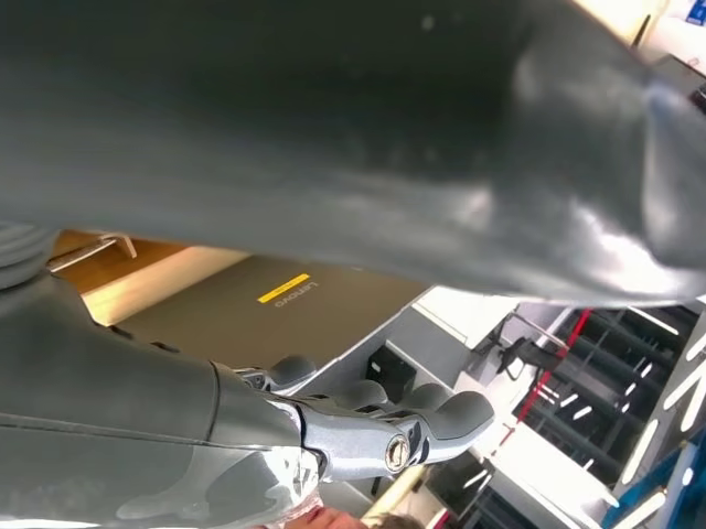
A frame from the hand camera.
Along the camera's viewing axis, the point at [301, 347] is 48.2 centimeters out.
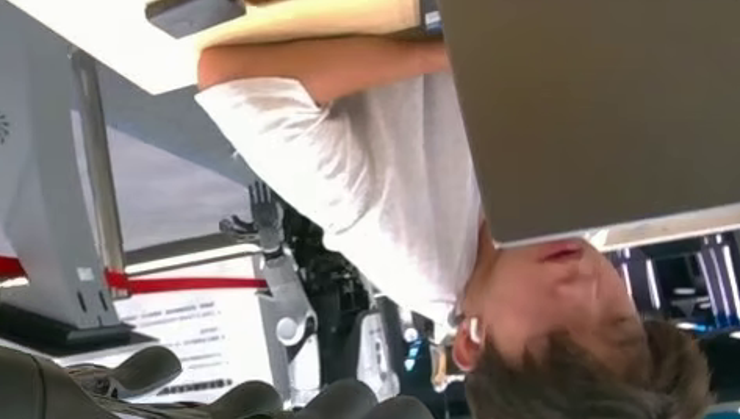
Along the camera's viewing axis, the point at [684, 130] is 36.8 centimeters out.
